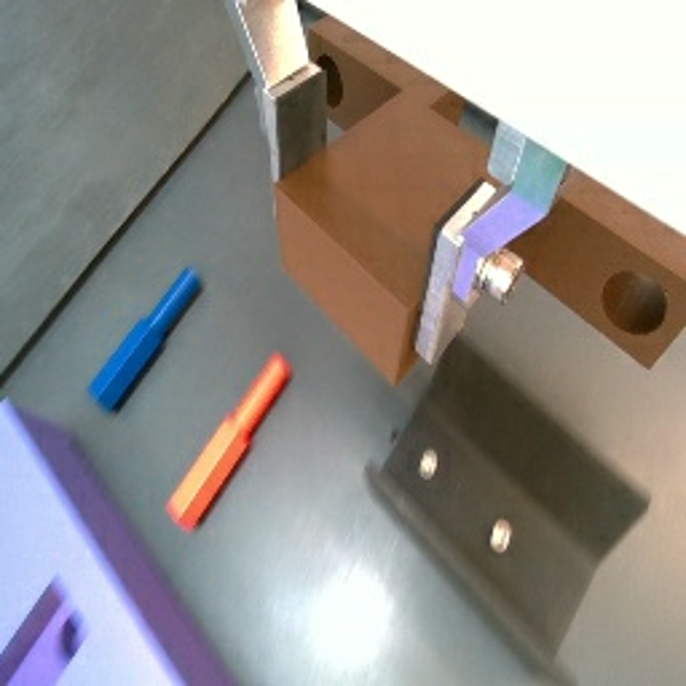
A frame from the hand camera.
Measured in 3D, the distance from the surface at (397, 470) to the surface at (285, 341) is 10.9 centimetres.
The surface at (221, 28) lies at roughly 37.8 centimetres from the camera.
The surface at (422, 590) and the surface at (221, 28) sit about 38.4 centimetres from each other.
